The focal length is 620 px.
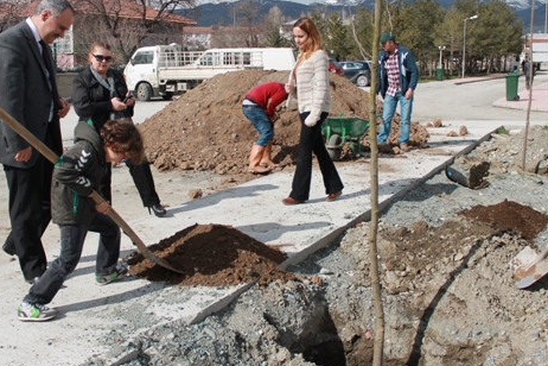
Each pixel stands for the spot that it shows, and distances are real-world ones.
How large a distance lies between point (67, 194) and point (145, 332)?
88cm

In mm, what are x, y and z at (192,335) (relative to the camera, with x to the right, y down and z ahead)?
(-438, 820, 3381)

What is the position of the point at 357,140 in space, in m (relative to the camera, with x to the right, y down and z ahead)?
(1.14, -0.58, 8.47)

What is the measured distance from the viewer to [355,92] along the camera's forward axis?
11849mm

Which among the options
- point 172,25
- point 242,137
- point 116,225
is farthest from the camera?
point 172,25

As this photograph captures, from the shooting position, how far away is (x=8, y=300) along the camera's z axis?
3.75m

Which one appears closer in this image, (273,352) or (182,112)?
(273,352)

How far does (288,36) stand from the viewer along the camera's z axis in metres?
60.9

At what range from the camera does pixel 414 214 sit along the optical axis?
6.02 metres

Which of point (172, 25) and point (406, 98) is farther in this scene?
point (172, 25)

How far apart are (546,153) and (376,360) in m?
5.91

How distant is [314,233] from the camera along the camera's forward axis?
511cm

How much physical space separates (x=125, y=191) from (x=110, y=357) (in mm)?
4740

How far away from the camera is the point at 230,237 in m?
4.44

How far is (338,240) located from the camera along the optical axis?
5.21 metres

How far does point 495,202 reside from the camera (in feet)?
22.0

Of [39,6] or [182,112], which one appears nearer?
[39,6]

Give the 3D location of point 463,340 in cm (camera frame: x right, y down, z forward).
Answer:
(122, 101, 406)

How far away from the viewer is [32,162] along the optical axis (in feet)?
12.4

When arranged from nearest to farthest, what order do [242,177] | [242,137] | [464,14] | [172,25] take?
[242,177] < [242,137] < [172,25] < [464,14]

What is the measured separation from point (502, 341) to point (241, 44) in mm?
55291

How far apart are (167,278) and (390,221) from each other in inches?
97.2

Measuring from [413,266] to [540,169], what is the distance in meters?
4.37
